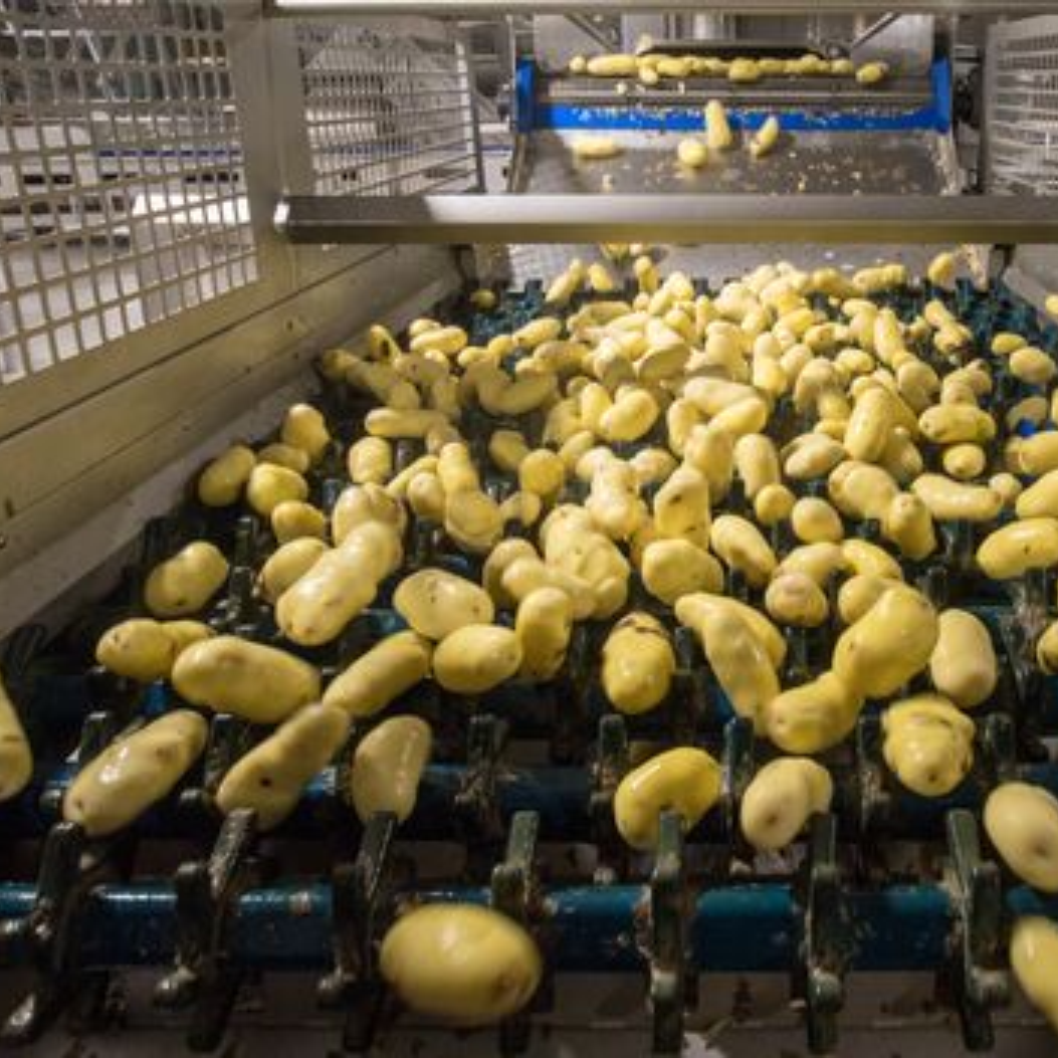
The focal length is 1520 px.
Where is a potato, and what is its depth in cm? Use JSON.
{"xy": [459, 963], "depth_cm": 80.6}
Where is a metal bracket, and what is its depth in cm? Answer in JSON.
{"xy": [209, 932], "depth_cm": 83.5}
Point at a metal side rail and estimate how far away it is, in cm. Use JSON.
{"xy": [736, 221], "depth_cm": 163.8}
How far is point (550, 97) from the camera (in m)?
2.865
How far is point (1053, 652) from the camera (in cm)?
106.1
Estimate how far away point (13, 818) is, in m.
0.943
